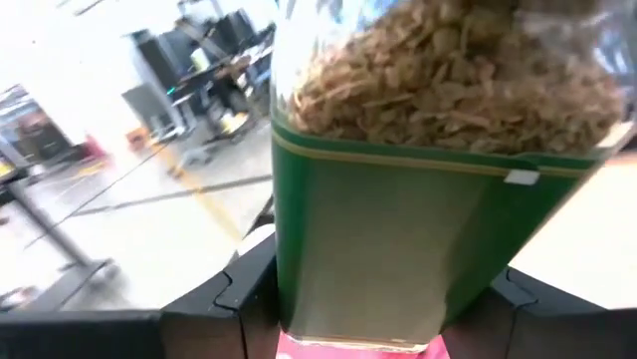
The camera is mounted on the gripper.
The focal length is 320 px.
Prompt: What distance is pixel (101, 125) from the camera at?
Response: 4.1 meters

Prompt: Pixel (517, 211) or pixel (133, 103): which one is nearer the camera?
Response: Pixel (517, 211)

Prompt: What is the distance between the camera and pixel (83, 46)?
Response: 3.8 meters

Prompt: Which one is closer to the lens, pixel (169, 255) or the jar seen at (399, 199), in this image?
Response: The jar seen at (399, 199)

